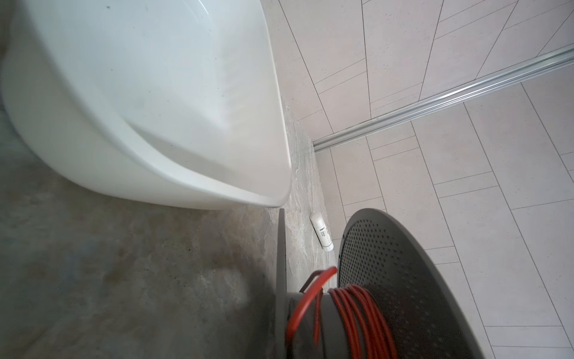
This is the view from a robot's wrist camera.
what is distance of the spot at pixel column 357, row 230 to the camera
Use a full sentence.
The estimated depth of the spot at pixel column 357, row 230 from the camera is 14.2 cm.
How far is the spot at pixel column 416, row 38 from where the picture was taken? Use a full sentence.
The spot at pixel column 416, row 38 sits 41.8 cm from the camera.
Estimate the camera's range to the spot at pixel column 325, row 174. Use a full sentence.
The spot at pixel column 325, row 174 has a depth from the camera of 71.6 cm.
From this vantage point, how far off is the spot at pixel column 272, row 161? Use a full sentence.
The spot at pixel column 272, row 161 is at a depth of 18.9 cm.
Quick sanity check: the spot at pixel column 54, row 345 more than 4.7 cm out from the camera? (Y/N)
Y
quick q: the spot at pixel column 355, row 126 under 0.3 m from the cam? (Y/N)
N
